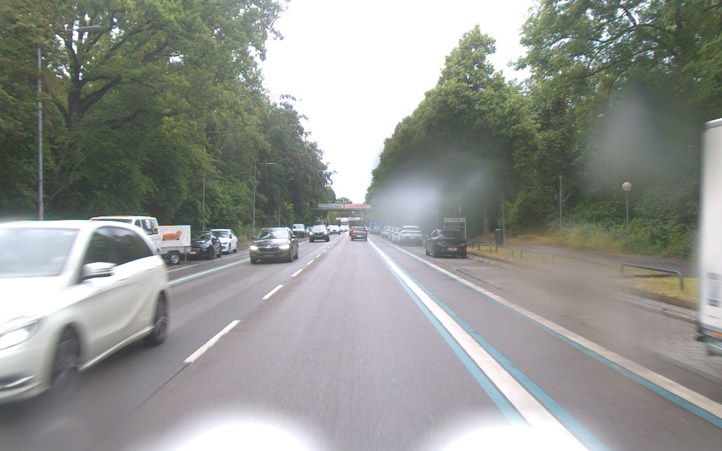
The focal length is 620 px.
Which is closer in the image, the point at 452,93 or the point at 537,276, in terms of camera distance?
the point at 537,276

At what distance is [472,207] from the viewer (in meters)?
70.6

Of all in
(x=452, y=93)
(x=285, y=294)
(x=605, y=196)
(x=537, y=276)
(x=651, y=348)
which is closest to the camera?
(x=651, y=348)

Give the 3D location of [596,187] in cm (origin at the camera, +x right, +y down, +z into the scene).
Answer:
(1569, -243, 4129)

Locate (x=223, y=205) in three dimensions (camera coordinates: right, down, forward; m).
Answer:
(-10.65, -1.47, 48.57)

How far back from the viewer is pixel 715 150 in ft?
19.6

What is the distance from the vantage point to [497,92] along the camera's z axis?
110ft

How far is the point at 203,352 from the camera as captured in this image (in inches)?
297

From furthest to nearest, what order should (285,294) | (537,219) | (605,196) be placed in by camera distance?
(537,219) → (605,196) → (285,294)

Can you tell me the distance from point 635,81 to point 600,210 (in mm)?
20110

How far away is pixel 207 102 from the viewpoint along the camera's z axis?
113 ft

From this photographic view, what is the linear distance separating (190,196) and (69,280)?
39975 millimetres

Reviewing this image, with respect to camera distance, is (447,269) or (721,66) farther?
(447,269)

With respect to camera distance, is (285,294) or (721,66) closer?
(285,294)

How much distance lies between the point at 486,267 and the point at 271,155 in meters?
52.2

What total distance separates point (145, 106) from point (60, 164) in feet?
15.1

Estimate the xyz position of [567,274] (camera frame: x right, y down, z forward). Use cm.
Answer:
(611, 137, 1829)

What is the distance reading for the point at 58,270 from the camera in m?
6.43

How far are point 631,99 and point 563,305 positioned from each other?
1089cm

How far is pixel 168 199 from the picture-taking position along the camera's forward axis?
125ft

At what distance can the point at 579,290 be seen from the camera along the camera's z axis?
15717 mm

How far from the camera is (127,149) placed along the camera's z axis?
30.8 m

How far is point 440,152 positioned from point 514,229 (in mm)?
19313
